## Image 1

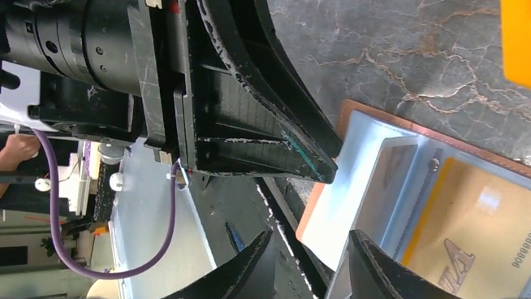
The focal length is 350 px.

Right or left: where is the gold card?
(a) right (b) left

(a)

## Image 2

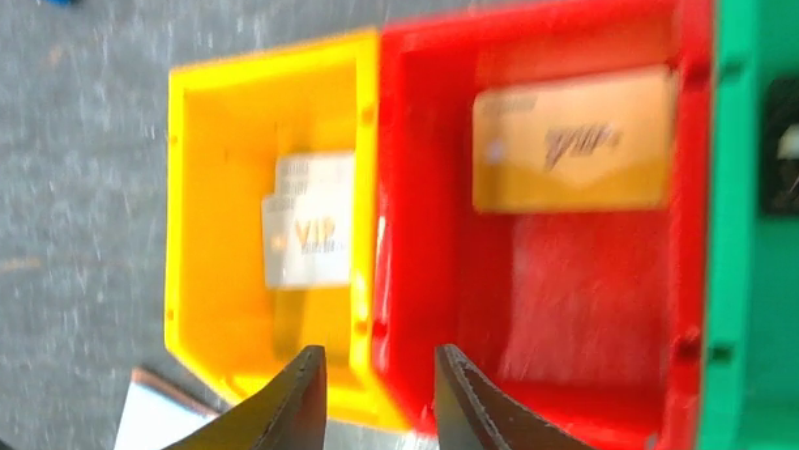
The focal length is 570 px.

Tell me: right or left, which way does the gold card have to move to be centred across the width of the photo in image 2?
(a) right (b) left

(b)

